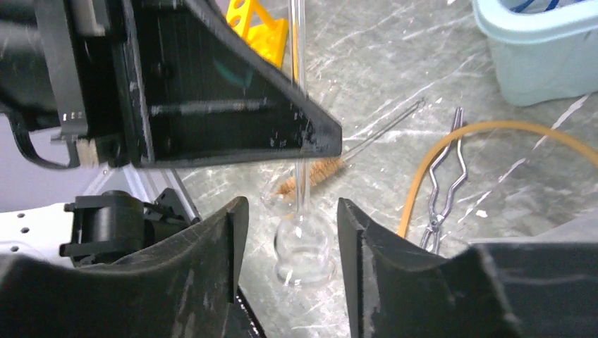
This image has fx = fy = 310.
What's the distance from my viewpoint to the brush in inches? Digits only. 14.1
Does the brush lie left or right of the jaws? left
